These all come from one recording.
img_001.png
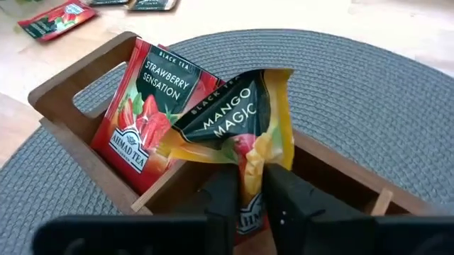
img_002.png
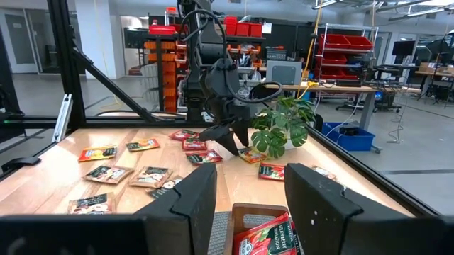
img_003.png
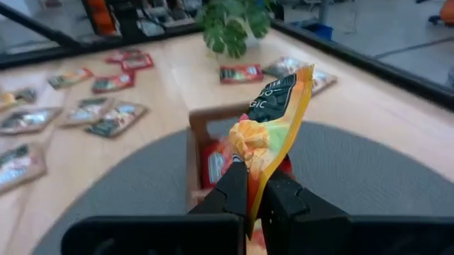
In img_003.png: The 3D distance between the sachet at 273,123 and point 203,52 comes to 46.4 cm.
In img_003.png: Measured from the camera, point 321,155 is 24.4 cm away.
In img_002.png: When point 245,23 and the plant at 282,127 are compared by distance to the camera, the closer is the plant at 282,127.
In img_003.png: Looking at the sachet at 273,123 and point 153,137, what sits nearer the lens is the sachet at 273,123.
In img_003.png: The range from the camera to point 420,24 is 304.3 cm.
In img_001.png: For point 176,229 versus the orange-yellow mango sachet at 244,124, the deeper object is the orange-yellow mango sachet at 244,124.
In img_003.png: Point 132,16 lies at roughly 58.2 cm from the camera.
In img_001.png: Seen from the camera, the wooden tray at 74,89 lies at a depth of 12.4 cm.
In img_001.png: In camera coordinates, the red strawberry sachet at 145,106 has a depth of 12.2 cm.
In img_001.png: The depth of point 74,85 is 12.3 cm.
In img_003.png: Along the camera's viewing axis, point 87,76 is 46.3 cm out.
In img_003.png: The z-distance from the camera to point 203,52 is 52.5 cm.
